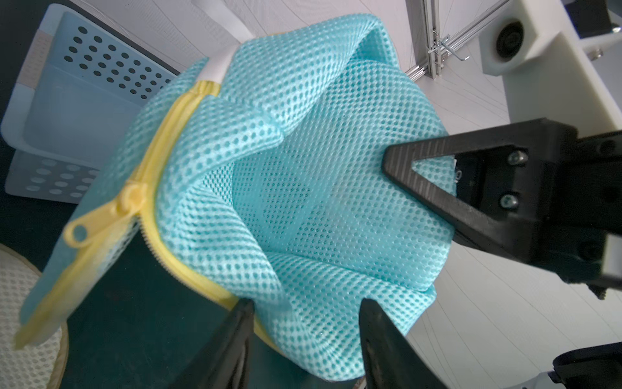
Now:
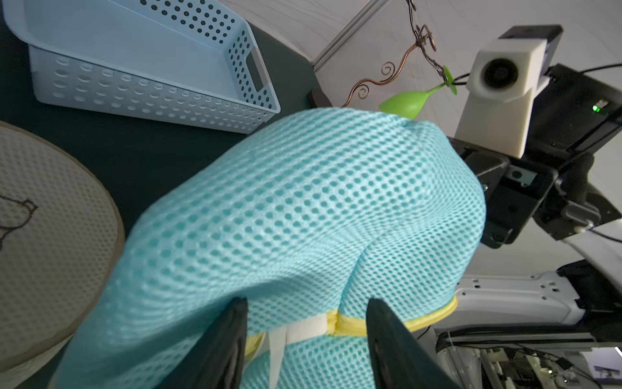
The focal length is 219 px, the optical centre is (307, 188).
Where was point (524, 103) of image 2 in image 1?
moved
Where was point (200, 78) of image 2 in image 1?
hidden
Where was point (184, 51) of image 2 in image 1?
hidden
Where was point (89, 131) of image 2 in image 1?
[53, 224]
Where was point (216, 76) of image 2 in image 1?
hidden
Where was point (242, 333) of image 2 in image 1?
on the gripper
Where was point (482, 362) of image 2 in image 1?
out of view
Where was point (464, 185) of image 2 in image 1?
moved
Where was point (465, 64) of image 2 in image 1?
hidden
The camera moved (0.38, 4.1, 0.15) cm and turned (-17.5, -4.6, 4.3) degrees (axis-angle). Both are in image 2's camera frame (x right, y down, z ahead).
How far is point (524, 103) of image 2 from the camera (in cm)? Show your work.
Same point in image 1: it moved, so can't triangulate
Depth by eye: about 14.3 cm
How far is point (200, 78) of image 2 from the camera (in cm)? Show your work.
Same point in image 1: hidden, so can't triangulate
Depth by eye: about 38.8 cm
